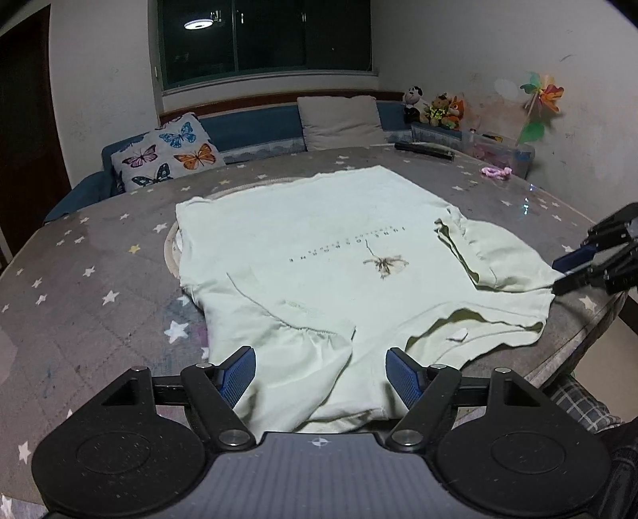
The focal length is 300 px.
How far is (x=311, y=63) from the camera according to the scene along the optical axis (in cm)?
231.9

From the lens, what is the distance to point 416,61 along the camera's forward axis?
6.359ft

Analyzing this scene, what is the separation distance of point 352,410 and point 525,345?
0.16 meters

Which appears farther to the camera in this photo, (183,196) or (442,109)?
(442,109)

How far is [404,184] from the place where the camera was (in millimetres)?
484

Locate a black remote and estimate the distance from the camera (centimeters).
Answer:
(425, 150), 69.7 centimeters

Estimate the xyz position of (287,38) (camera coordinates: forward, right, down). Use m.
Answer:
(2.094, -0.328, -2.267)

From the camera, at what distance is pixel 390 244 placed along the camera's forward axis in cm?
33.1

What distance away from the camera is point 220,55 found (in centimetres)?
198.2

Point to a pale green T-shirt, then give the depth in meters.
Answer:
(319, 256), 0.317 meters

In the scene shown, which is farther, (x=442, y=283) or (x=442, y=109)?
(x=442, y=109)

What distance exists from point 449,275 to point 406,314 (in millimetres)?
77

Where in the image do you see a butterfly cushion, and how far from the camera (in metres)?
[170,156], 1.422 metres

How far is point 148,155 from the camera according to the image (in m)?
1.38

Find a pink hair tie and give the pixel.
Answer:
[497, 172]

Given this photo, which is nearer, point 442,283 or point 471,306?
point 471,306

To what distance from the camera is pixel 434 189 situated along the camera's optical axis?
487 mm

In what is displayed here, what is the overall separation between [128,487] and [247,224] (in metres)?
0.38

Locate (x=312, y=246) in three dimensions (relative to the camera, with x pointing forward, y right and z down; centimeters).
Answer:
(33.4, -1.1, -3.7)

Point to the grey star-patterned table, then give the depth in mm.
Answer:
[92,288], 288 mm

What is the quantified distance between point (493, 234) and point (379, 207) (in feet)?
0.54

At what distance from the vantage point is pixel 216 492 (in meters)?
0.04
